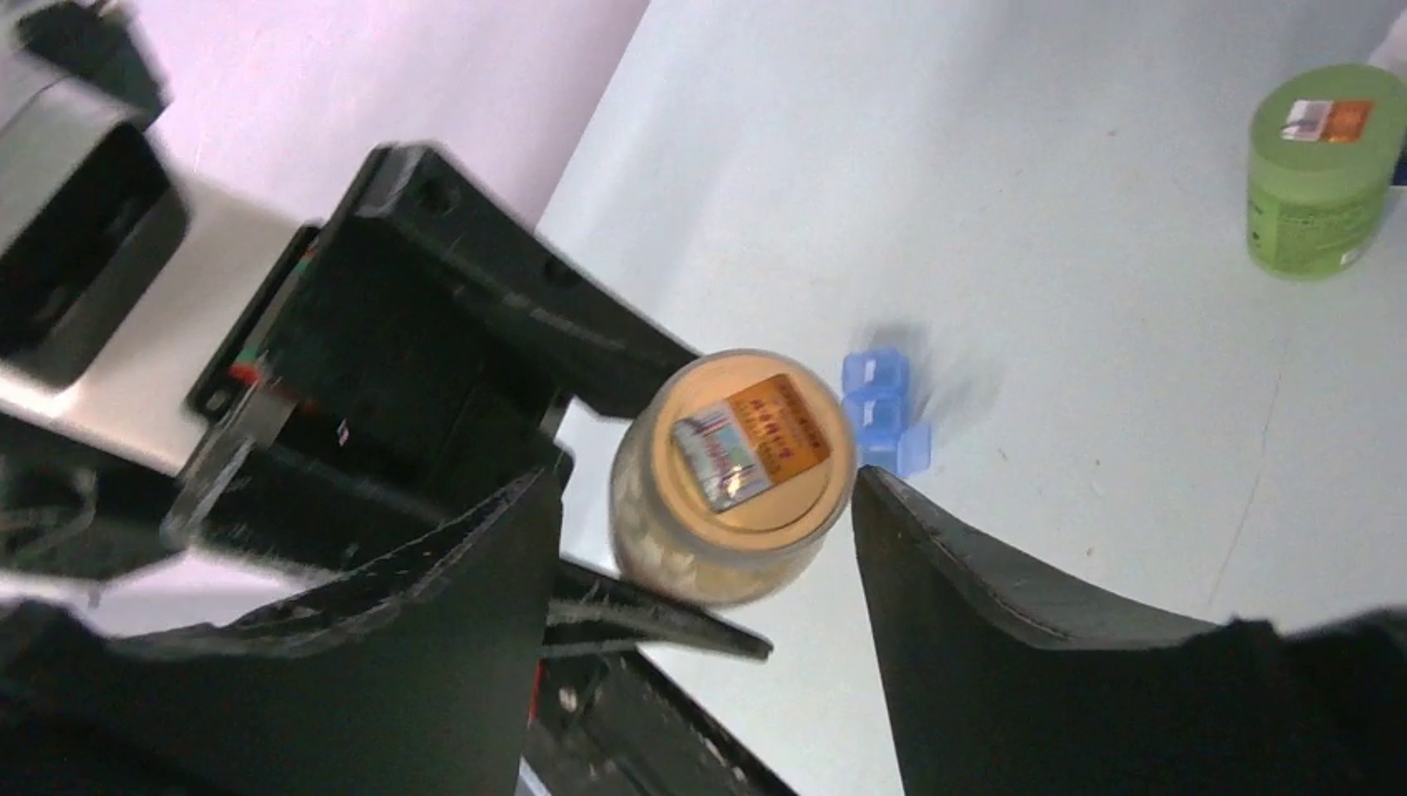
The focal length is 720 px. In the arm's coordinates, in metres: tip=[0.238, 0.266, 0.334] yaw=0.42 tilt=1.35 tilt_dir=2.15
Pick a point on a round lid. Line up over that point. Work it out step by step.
Round lid: at (749, 431)
Where the gripper would land: (706, 482)
Gap right in the image ≈ 0.021 m
Gap up in the image ≈ 0.001 m
Image right, in the arm's axes = (cos(yaw), sin(yaw)) = (cos(0.42), sin(0.42)) = (0.913, 0.408)
Image up, in the arm's axes = (-sin(yaw), cos(yaw)) = (-0.408, 0.913)
Move = gap right × image right + gap up × image up = 0.021 × (0.913, 0.408) + 0.001 × (-0.408, 0.913) = (0.019, 0.009) m
New position = tip + move = (0.238, 0.266) + (0.019, 0.009) = (0.257, 0.275) m
Distance to move = √(0.019² + 0.009²) = 0.021 m
Already lined up (within 0.02 m)? 0.021 ≥ 0.02, so no
